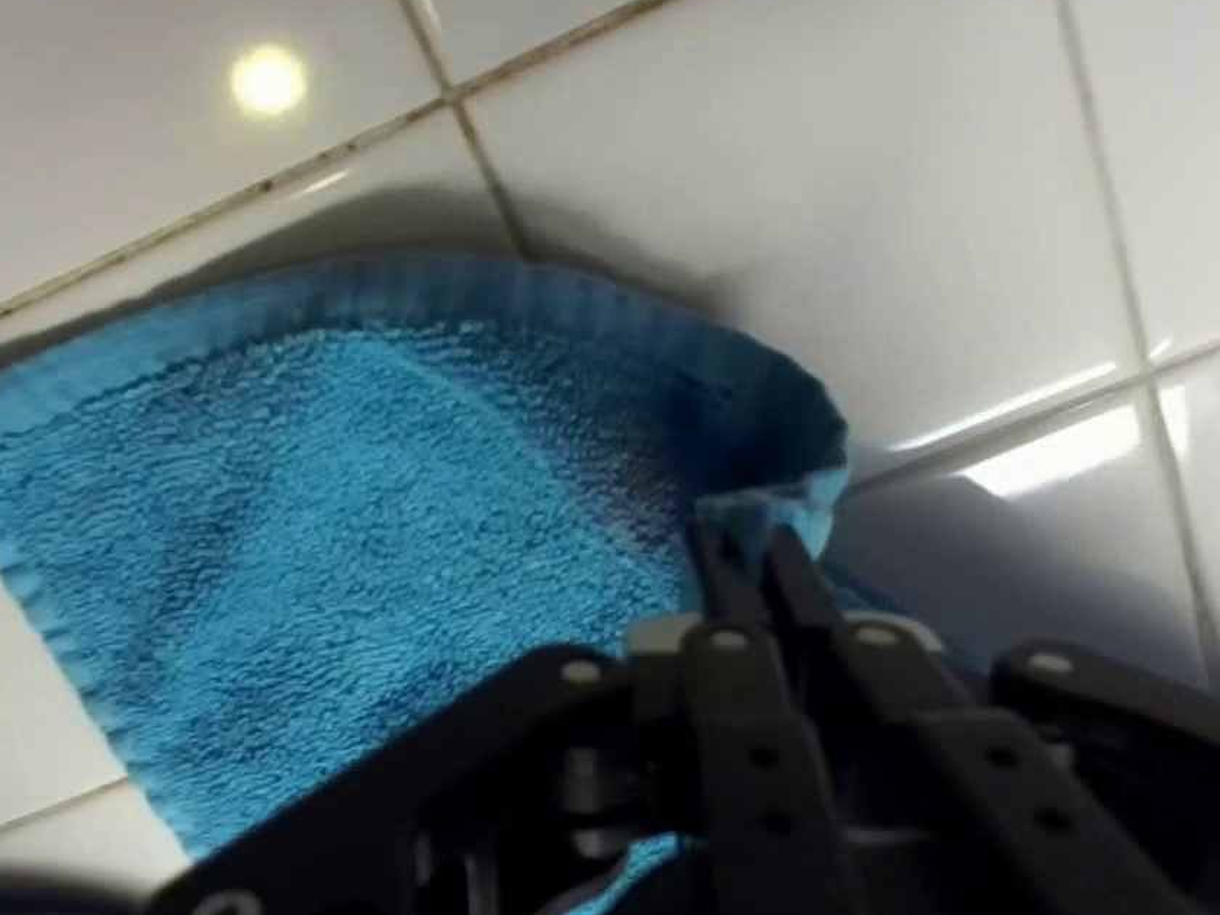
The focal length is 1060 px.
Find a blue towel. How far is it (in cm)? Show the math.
Position in the image: (314, 562)
Endpoints: (46, 641), (698, 318)
Span in pixels = √((698 − 46)² + (641 − 318)²) = 728 px
Real span ≈ 15.6 cm
Distance from the camera = focal length × real span / span in pixels = 1060 × 15.6 / 728 = 22.7 cm
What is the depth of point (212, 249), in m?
0.212
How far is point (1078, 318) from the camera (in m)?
0.223
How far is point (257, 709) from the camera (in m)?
0.238
